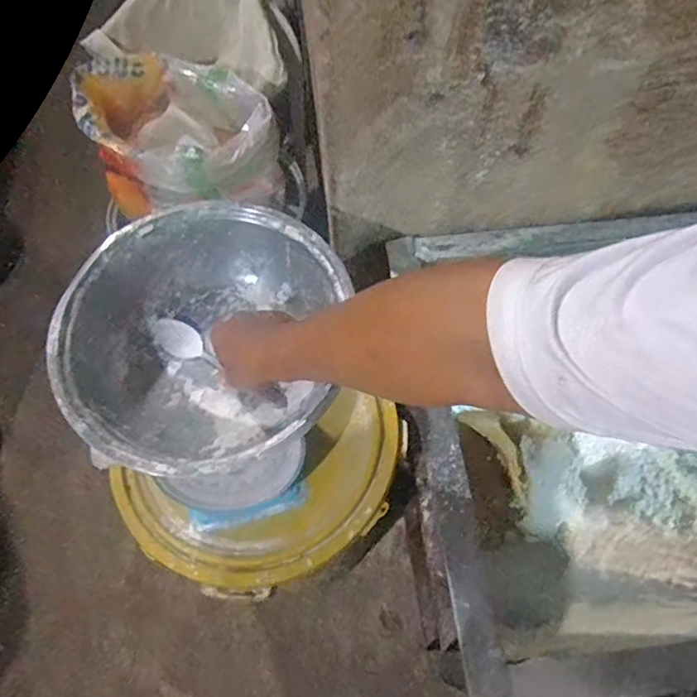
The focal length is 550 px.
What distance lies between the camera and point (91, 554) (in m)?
1.290

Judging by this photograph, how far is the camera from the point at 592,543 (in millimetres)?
782

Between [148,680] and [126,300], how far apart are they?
997mm

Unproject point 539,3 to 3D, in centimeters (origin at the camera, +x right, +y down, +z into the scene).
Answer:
(17.6, -31.7, 50.3)

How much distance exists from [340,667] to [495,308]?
113.9cm

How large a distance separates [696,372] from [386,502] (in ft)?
1.914

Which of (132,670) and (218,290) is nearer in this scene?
(218,290)

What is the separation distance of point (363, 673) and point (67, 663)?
0.634 meters

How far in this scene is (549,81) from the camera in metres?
0.574

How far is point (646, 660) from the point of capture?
19.26 inches

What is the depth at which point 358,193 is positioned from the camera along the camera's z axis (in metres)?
0.670

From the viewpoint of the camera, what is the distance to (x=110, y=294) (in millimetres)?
607

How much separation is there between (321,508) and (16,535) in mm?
875

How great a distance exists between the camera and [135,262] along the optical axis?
0.610 m

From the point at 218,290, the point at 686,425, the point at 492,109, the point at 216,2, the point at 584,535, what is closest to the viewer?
the point at 686,425

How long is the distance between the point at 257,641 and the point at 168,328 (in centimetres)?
89.9

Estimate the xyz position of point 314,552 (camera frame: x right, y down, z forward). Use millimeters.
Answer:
(-46, 279, 748)

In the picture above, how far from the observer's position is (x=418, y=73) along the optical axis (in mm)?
542

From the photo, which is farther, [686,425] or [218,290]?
[218,290]

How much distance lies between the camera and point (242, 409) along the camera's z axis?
1.998 feet

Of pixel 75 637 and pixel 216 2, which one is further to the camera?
pixel 75 637

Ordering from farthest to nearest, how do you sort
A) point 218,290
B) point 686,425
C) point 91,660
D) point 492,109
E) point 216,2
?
1. point 91,660
2. point 216,2
3. point 218,290
4. point 492,109
5. point 686,425

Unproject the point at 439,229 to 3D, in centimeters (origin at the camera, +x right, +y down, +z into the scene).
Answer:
(12.0, -15.6, 71.5)
